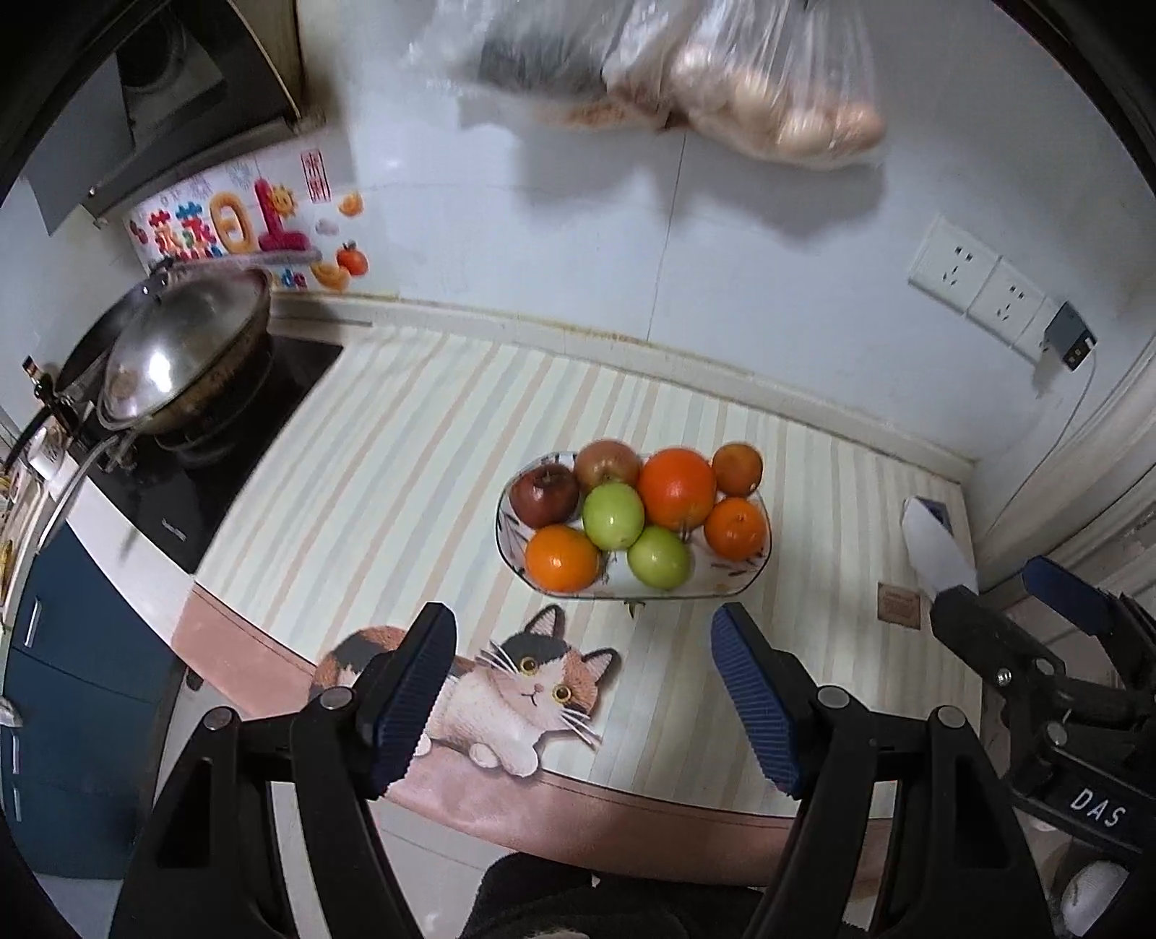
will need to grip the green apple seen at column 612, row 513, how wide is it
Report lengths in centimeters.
5.2 cm

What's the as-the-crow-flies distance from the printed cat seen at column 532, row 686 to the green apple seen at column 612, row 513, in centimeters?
16.8 cm

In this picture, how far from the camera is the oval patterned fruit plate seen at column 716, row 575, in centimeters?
41.3 cm

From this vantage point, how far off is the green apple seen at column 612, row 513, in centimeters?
36.8 cm

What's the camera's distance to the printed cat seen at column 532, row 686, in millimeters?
361 mm

